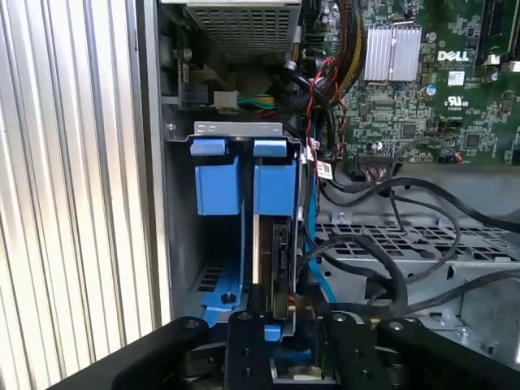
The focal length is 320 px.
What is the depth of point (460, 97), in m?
0.281
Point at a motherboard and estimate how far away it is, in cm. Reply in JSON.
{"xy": [439, 77], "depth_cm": 27.7}
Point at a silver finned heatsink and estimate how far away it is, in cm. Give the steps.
Pixel: (392, 45)
Endpoints: (390, 80), (395, 25)
Apparent size = sqrt((395 - 390)^2 + (80 - 25)^2) = 55 px
Physical size: about 4.4 cm
Distance = focal length * physical size / apparent size = 320 * 4.4 / 55 = 25.6 cm
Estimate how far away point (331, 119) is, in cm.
22.4
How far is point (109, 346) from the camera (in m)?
0.364
